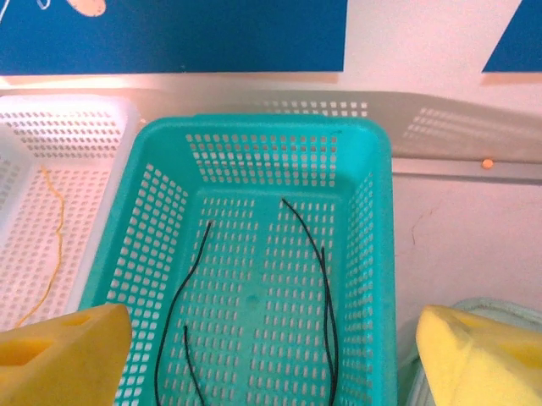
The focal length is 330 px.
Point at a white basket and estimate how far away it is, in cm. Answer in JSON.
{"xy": [80, 135], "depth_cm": 43.8}
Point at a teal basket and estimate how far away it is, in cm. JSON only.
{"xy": [223, 169], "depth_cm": 40.6}
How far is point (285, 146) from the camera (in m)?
0.359
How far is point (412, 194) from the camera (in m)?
0.401
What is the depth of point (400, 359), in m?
0.291
